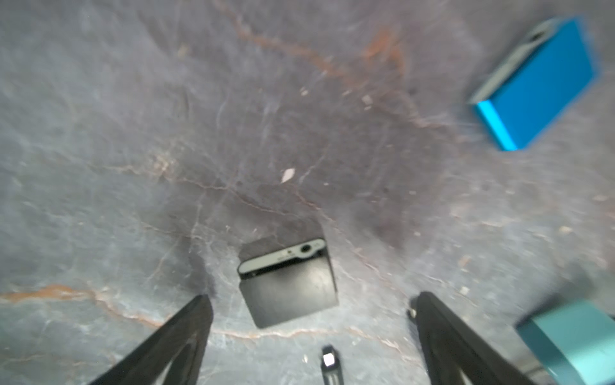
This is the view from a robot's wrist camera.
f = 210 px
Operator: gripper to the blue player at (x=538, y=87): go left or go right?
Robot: right
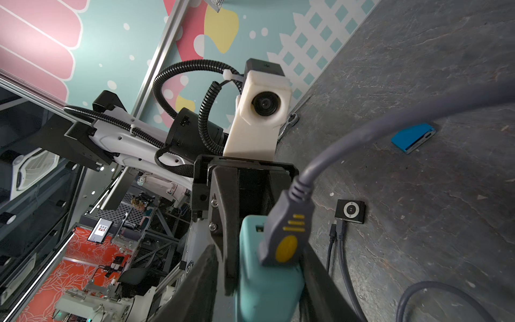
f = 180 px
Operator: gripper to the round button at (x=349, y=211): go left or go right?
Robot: right
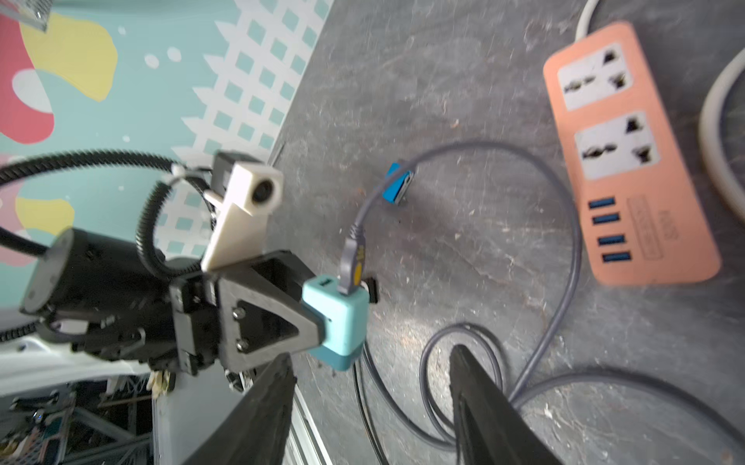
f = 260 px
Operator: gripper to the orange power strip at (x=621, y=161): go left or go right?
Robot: right
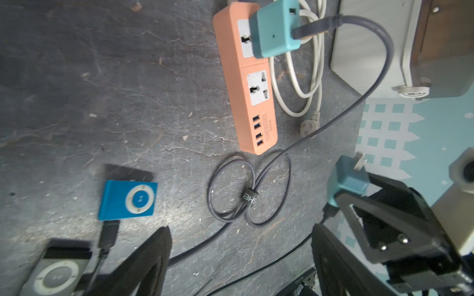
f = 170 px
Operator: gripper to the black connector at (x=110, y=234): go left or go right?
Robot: left
